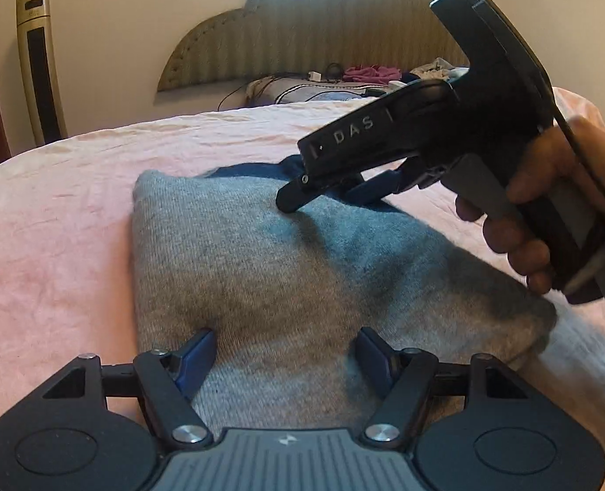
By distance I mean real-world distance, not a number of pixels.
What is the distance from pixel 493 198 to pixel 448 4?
0.107m

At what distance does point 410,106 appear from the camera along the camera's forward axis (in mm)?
132

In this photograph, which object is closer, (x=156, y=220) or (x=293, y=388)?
(x=293, y=388)

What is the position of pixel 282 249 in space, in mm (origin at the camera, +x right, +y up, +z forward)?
(-10, -2, 167)

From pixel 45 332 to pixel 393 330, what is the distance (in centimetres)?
20.2

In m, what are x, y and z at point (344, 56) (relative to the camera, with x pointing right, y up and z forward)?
(0.212, 0.912, 1.385)

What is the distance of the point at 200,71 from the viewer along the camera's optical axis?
1160 mm

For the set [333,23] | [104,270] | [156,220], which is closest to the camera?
[156,220]

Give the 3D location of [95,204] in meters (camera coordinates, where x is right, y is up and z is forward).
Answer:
(-0.212, 0.044, 0.287)

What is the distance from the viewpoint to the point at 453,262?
0.577 ft

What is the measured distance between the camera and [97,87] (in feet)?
3.237

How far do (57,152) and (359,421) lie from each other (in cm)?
61.0

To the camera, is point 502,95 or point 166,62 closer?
point 502,95

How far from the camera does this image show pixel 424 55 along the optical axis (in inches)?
61.22

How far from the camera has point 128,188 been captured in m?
0.317

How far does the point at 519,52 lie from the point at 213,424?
20.4 cm

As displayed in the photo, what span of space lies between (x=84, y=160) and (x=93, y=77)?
907 mm

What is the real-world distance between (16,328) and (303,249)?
0.195 metres

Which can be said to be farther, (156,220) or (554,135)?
(156,220)

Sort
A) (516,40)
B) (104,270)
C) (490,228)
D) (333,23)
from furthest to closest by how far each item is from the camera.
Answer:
1. (333,23)
2. (104,270)
3. (490,228)
4. (516,40)

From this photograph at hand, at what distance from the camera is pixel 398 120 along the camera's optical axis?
0.135m

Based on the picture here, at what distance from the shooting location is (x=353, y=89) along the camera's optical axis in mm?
1075

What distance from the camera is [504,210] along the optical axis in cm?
14.9
